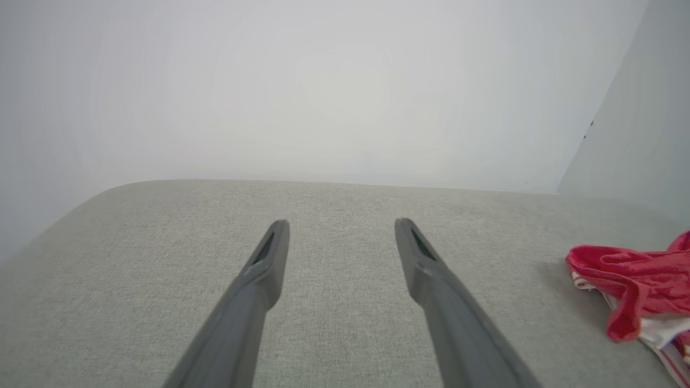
Tell me if the point at column 427, row 65 is beyond 110 centimetres from the camera. Write 1 for yes and 0 for no.
0

Tell me if the point at column 402, row 374 is beyond 9.7 centimetres from the camera. Write 1 for yes and 0 for no.
1

Tell me if the point at column 64, row 99 is beyond 22 centimetres from the camera. Write 1 for yes and 0 for no.
1

